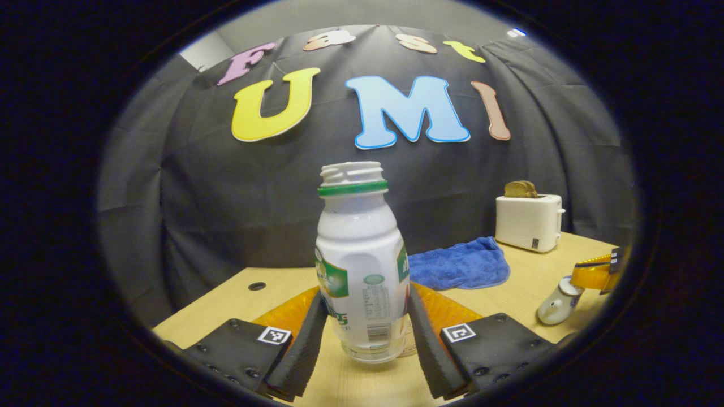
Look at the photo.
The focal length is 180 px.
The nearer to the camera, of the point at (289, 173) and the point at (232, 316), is the point at (232, 316).
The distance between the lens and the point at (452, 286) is 315 millimeters.
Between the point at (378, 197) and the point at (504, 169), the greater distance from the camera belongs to the point at (504, 169).
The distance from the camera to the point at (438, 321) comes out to 72 millimeters.
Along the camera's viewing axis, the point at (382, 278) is 86 millimeters out.
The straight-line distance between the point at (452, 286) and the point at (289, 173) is 529 millimeters.
